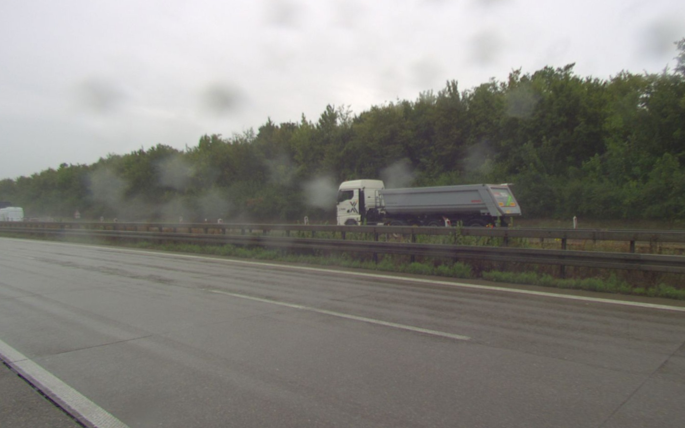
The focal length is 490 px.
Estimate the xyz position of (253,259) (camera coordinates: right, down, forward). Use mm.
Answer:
(-2660, 1334, 14917)

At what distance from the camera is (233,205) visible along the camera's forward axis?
6127cm

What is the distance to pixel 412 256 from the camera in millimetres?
13397

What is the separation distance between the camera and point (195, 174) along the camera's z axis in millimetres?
73112

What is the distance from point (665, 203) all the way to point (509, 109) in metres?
13.6

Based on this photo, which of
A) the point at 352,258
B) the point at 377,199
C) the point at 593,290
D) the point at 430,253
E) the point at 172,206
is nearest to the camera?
the point at 593,290

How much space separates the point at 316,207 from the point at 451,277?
134 feet

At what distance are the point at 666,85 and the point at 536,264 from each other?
29454 mm

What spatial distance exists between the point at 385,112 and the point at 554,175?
1818 cm

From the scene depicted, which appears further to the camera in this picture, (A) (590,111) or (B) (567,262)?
(A) (590,111)

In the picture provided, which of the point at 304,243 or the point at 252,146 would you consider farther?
the point at 252,146

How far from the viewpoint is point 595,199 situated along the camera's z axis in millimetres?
31645

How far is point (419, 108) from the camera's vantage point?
49.6 meters

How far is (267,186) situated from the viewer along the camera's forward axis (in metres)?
61.5

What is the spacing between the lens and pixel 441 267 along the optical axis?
11.5 m

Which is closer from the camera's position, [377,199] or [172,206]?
[377,199]

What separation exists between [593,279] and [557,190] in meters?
27.1

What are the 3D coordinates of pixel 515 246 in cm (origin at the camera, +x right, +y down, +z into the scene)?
(381, 70, 1062)

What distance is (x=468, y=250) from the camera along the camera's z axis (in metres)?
11.4

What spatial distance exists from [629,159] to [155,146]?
7022 cm

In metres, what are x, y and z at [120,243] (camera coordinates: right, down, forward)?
(-10.89, 1.39, 24.83)

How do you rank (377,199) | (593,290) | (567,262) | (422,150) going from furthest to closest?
(422,150) > (377,199) > (567,262) > (593,290)

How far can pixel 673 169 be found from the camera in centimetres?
2962
